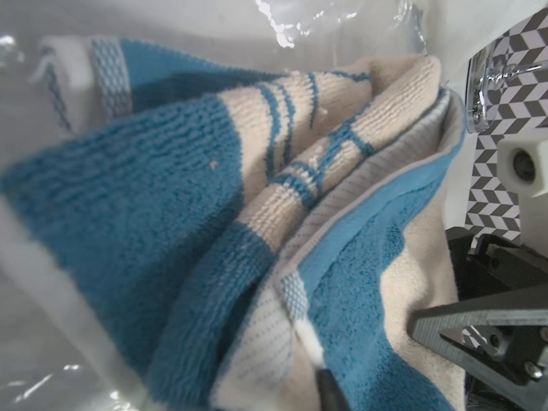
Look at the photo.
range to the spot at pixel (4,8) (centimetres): 5.9
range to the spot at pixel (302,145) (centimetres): 10.1
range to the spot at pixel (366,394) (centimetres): 11.0
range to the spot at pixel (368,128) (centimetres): 10.5
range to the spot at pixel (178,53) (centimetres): 7.8
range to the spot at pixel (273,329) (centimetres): 7.7
